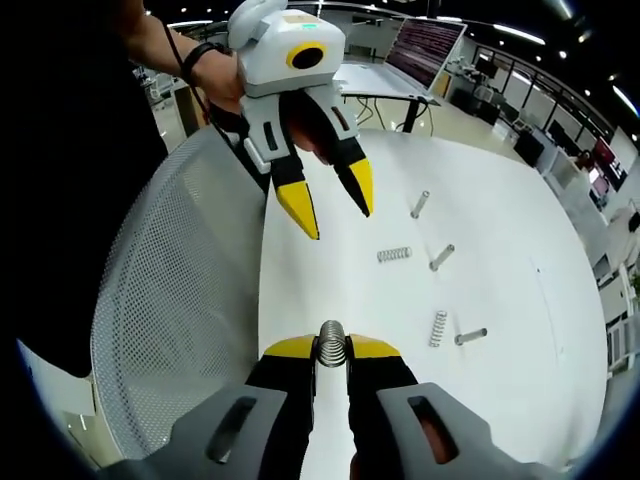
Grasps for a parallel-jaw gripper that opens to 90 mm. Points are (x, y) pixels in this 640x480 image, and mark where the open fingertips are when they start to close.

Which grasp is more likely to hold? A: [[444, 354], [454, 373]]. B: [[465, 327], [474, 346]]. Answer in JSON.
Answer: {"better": "B", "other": "misses"}

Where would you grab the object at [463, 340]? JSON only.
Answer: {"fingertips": [[457, 347], [482, 327]]}

